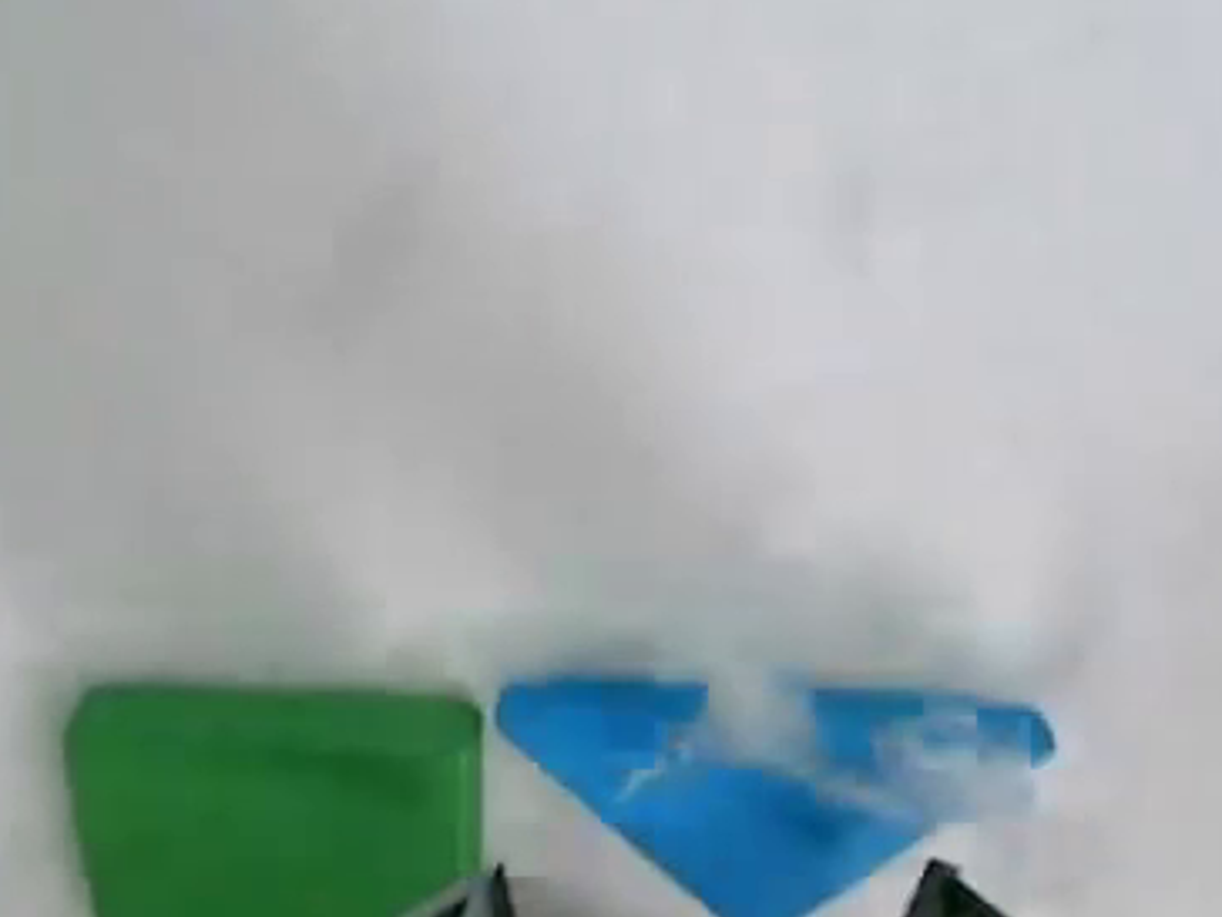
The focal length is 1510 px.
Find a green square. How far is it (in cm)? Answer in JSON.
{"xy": [260, 827], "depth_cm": 13.0}
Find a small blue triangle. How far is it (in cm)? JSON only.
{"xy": [760, 838], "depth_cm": 13.1}
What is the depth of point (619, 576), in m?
0.125
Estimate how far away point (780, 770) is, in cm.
13.1
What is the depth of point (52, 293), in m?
0.111
